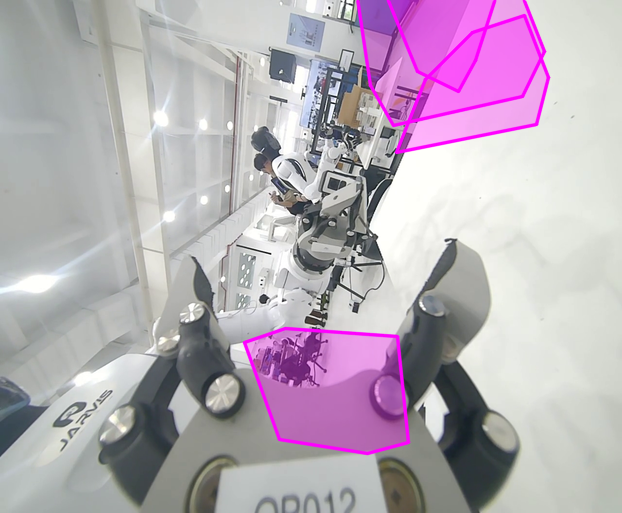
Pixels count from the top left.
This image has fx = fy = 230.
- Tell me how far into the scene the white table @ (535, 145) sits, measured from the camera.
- 0.2 m
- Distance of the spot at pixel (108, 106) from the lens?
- 2.7 m
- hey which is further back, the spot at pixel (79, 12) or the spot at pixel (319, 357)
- The spot at pixel (319, 357)
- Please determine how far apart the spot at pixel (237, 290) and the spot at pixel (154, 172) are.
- 3.3 m
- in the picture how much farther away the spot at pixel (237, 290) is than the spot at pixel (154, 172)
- 2.4 m
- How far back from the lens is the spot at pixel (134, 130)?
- 2.9 m
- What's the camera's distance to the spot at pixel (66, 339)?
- 2.8 m
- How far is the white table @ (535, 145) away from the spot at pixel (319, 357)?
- 4.9 m
